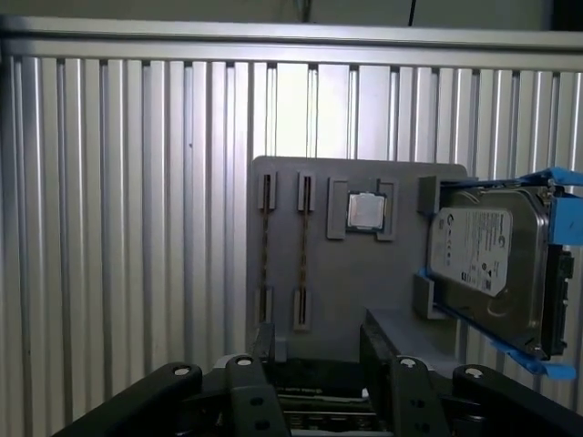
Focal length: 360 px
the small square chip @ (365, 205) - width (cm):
3
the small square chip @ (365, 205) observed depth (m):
0.33
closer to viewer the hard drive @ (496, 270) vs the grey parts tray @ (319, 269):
hard drive
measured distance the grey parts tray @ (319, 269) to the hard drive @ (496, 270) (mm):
154
